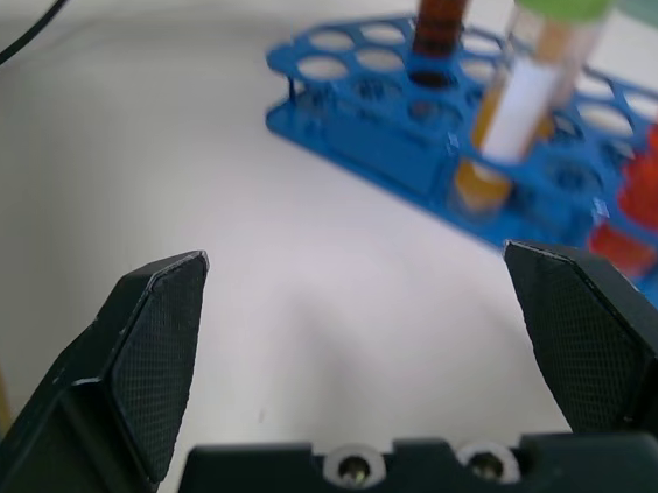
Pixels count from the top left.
1. How far off is the spot at column 149, row 274 from whoever took this picture?
Roughly 8.0 cm.
2. For the log: distance between the spot at column 571, row 205 and the spot at column 594, row 162?
Around 3.1 cm, point to point.
3. Can you tell me whether the spot at column 373, row 188 or the spot at column 571, row 205 is closer to the camera?
The spot at column 571, row 205, it seems.
4. How much is the distance from the spot at column 432, row 93 to the spot at column 401, row 375?
They're about 14.7 cm apart.
5. Depth reading at the spot at column 316, row 363?
Roughly 17.8 cm from the viewpoint.
